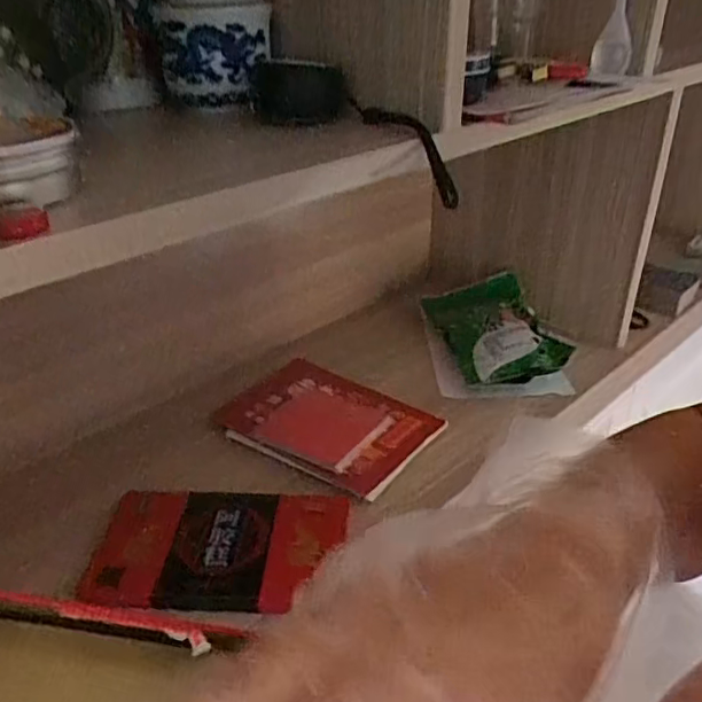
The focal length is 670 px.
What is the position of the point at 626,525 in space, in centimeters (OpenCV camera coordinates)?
(9.7, 6.1, 23.6)

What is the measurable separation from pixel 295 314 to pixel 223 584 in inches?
16.97

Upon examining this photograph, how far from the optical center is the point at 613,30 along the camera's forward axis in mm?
590

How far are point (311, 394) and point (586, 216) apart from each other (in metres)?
0.406

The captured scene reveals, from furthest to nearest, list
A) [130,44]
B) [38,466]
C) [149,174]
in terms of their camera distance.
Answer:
[38,466] → [149,174] → [130,44]

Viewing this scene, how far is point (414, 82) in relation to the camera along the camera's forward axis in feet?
2.070

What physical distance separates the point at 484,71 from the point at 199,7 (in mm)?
205

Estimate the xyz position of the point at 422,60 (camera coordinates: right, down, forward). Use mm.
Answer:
(63, -254, 587)

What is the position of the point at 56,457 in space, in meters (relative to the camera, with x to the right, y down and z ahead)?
(-0.273, 0.098, 0.622)

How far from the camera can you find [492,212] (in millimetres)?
811

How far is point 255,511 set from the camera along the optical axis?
56.3cm

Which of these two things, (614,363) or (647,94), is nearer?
(647,94)

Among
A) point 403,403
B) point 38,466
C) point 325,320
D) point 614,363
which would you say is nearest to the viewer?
point 38,466

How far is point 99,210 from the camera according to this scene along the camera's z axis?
570mm

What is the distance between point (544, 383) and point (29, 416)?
1.718 ft

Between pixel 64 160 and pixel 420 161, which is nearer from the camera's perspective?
pixel 64 160

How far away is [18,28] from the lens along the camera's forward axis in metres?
0.461

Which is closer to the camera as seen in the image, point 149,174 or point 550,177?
point 149,174

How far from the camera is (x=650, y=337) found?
864 millimetres

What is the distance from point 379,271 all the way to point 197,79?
0.434m

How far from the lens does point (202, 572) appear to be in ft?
1.696

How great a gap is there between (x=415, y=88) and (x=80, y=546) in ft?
1.754

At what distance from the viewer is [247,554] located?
52.6 cm
